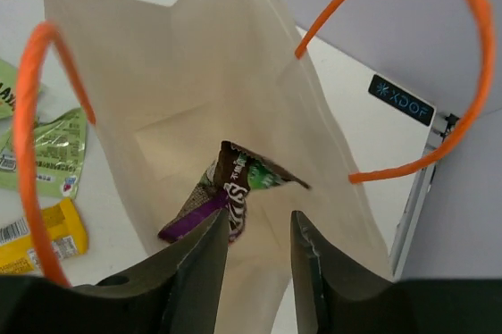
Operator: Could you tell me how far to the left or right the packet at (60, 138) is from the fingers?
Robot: Left 23.0 centimeters
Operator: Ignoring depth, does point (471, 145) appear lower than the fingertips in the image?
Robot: No
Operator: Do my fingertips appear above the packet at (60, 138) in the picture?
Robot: No
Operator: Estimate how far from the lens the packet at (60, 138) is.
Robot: 38.1 centimeters
